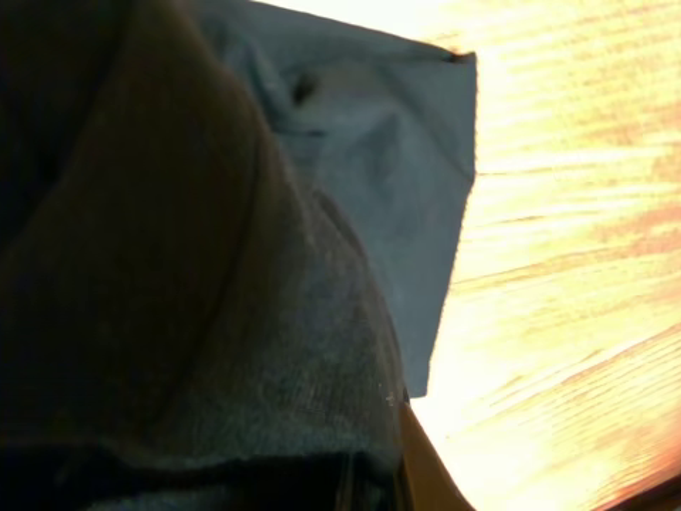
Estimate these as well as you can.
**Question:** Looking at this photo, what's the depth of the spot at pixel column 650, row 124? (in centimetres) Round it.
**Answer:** 29 cm

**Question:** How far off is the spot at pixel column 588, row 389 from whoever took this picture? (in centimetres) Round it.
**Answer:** 36 cm

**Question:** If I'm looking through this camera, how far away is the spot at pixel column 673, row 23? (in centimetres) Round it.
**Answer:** 26 cm

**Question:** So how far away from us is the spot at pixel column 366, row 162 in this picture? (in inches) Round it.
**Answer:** 9 in

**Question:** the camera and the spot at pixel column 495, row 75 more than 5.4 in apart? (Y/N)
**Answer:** Y

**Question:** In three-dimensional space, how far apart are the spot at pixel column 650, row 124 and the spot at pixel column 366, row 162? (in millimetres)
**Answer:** 201 mm

